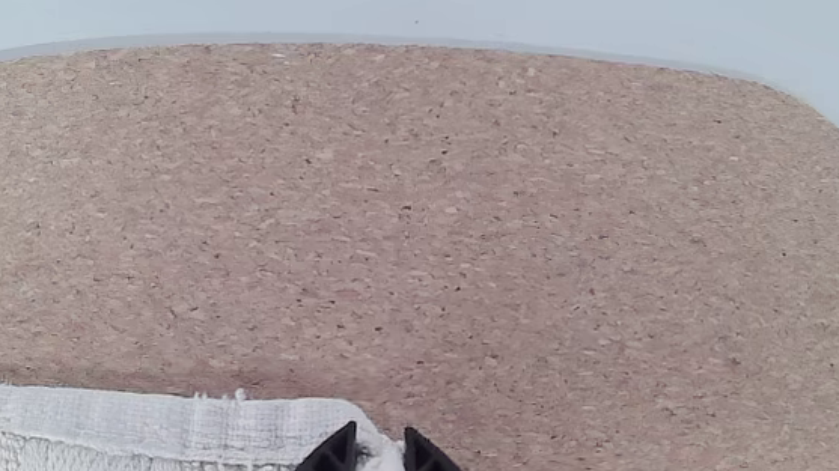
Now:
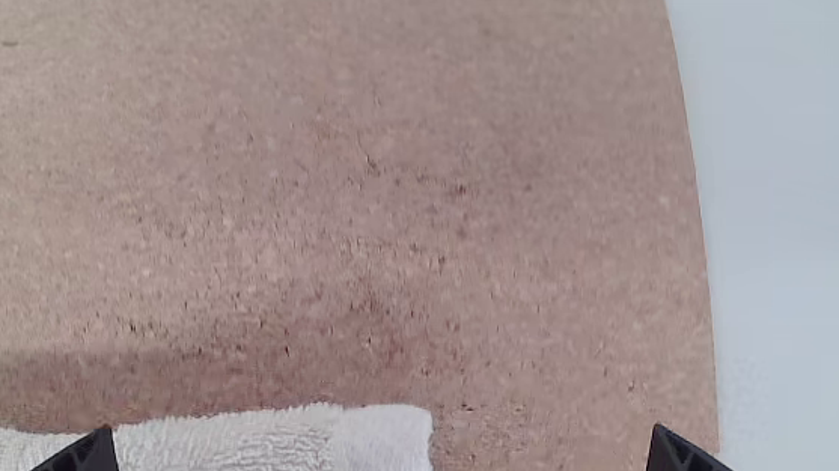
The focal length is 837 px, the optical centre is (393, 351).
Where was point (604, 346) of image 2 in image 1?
out of view
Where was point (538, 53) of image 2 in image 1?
[793, 410]
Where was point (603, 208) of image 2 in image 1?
out of view
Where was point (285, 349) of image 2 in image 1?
out of view
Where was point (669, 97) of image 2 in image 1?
out of view
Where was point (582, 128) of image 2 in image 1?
out of view
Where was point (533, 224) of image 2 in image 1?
out of view
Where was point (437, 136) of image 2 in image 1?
out of view
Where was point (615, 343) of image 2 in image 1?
out of view
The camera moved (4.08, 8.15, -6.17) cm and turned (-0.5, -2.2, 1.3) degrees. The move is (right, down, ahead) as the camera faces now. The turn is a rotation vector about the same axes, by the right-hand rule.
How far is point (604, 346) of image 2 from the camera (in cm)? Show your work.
In image 1: out of view, so can't triangulate
Estimated depth ≈ 17.6 cm
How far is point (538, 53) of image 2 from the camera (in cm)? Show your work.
In image 1: (793, 410)
Lens distortion: too large to triangulate
Estimated depth ≈ 19.1 cm
